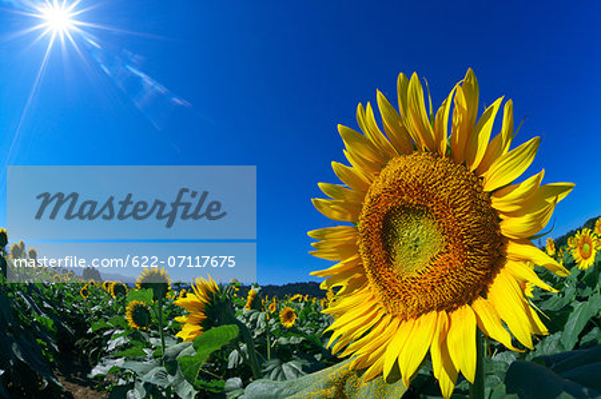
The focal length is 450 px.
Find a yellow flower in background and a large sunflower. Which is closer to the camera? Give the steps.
Yellow flower in background: at (196, 308), depth ≈ 137.1 cm
Large sunflower: at (584, 248), depth ≈ 281.2 cm
Depths: 137.1 < 281.2
Closer: yellow flower in background
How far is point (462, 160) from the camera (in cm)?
70.2
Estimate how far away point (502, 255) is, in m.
0.66
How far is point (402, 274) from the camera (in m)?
0.73
